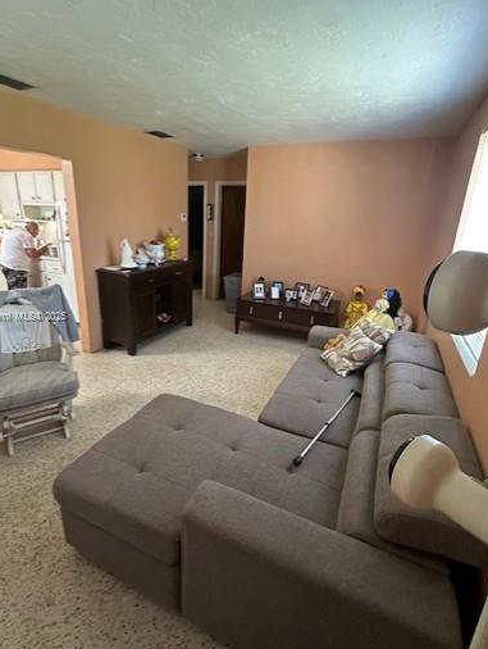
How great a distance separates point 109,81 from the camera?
218 centimetres

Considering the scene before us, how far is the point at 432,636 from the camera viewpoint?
0.90 meters

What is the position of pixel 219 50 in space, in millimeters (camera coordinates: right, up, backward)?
(-126, 1373, -1728)

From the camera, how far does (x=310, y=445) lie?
1.76 m

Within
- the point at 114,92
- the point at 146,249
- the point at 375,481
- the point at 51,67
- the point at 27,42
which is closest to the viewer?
the point at 375,481

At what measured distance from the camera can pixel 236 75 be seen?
204 centimetres

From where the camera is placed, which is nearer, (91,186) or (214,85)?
(214,85)

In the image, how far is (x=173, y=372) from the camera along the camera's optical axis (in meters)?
3.38

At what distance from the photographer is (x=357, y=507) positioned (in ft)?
4.07

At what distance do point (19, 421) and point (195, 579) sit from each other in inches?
71.7

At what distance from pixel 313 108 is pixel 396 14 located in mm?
1360

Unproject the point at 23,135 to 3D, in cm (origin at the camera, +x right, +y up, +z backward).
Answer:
(-173, 148, -263)

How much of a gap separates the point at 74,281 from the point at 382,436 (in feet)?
11.0

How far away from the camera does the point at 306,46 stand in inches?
66.1

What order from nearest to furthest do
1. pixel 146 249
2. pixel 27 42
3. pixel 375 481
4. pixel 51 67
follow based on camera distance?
pixel 375 481
pixel 27 42
pixel 51 67
pixel 146 249

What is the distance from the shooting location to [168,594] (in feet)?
4.48

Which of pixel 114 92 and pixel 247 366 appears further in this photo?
pixel 247 366

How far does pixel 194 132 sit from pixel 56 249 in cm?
202

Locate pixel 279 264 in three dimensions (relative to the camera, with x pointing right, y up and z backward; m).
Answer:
(0.46, 0.78, -4.60)

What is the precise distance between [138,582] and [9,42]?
8.42 feet

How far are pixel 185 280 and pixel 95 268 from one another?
1147 mm

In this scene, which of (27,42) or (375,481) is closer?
(375,481)

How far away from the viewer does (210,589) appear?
121cm
